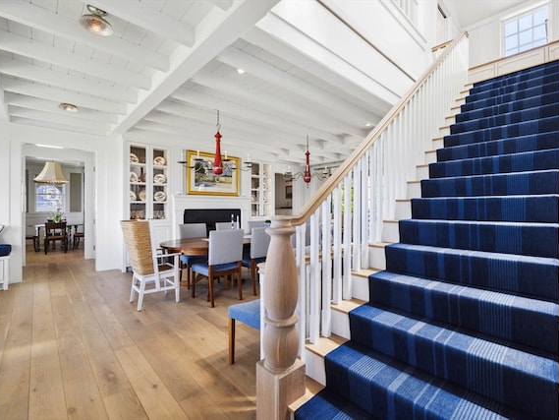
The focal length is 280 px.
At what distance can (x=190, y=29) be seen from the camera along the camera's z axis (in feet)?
7.74

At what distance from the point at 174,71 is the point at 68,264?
5076 mm

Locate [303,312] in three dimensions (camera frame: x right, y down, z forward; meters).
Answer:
(0.13, 0.55, 1.53)

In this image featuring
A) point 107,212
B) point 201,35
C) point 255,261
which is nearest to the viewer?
point 201,35

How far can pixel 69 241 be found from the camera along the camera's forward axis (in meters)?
8.10

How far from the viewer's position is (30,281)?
4.46 metres

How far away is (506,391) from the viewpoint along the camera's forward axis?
1076 millimetres

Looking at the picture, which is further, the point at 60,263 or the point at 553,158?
the point at 60,263

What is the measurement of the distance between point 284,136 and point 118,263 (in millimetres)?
4032

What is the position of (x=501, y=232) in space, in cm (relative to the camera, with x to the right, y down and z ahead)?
(126, 13, 157)

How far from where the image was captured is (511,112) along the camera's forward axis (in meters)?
2.59

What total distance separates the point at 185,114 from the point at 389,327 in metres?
4.13

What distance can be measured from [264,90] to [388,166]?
217 cm

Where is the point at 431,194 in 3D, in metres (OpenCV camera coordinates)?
(1.23, -0.13, 2.24)

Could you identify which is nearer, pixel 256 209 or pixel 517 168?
pixel 517 168

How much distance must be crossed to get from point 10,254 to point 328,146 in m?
6.05

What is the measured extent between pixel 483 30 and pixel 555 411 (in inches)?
304

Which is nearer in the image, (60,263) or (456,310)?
(456,310)

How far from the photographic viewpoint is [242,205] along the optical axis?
696 centimetres

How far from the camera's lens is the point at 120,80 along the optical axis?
3.12 meters

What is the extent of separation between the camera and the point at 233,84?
341 cm

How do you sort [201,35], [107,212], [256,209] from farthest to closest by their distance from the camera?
1. [256,209]
2. [107,212]
3. [201,35]

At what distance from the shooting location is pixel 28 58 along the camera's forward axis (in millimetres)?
2899
